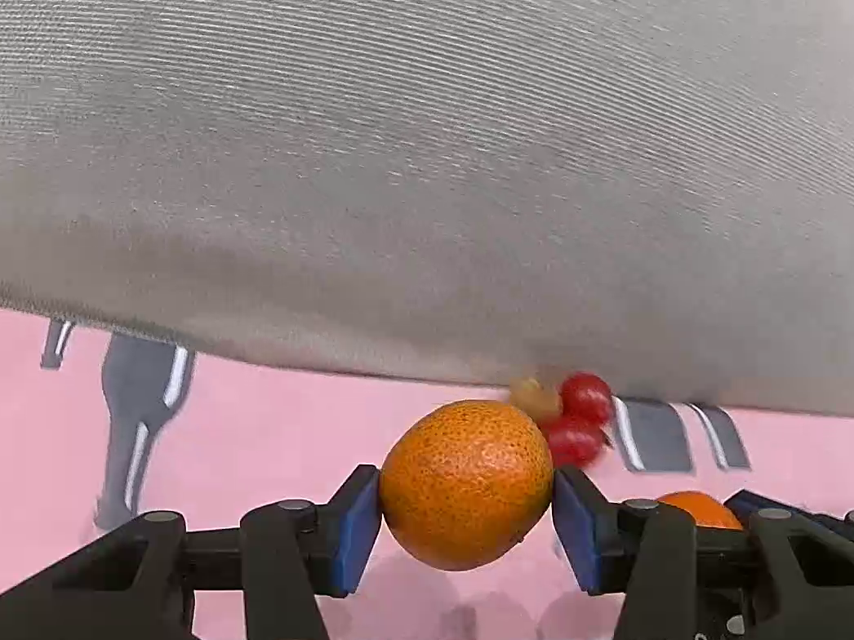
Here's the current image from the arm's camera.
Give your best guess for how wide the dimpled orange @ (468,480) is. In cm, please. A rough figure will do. approx. 4 centimetres
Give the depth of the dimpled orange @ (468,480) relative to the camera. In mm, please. approx. 133 millimetres
